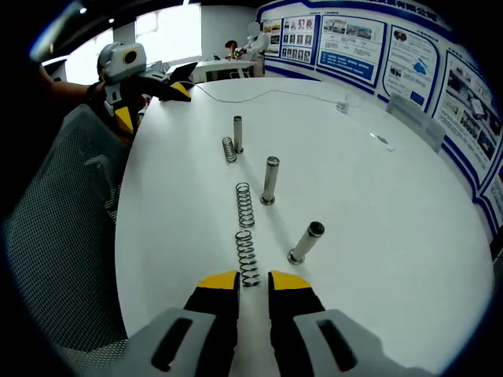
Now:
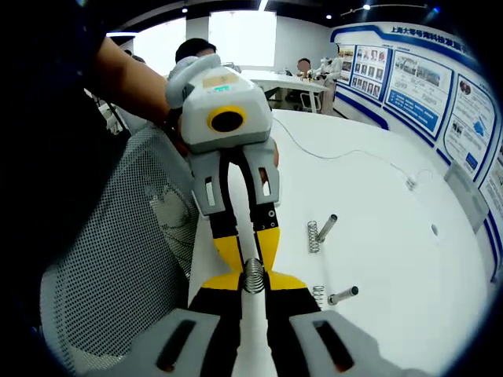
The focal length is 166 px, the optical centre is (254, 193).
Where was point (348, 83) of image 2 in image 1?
[278, 55]
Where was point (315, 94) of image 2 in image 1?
[244, 70]
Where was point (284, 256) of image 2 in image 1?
[200, 173]
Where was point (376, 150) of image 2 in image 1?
[299, 91]
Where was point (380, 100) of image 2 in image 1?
[312, 64]
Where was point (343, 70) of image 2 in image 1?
[272, 44]
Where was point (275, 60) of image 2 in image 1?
[203, 49]
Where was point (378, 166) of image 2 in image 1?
[301, 100]
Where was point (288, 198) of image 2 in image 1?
[203, 133]
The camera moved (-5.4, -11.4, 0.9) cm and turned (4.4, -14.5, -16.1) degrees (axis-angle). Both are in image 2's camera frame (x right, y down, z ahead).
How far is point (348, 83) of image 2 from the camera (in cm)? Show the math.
Match in image 1: (278, 55)
Lens distortion: too large to triangulate
Depth by eye ≈ 264.6 cm
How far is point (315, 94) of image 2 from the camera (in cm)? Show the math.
Match in image 1: (244, 70)
Lens distortion: too large to triangulate
Depth by eye ≈ 202.7 cm
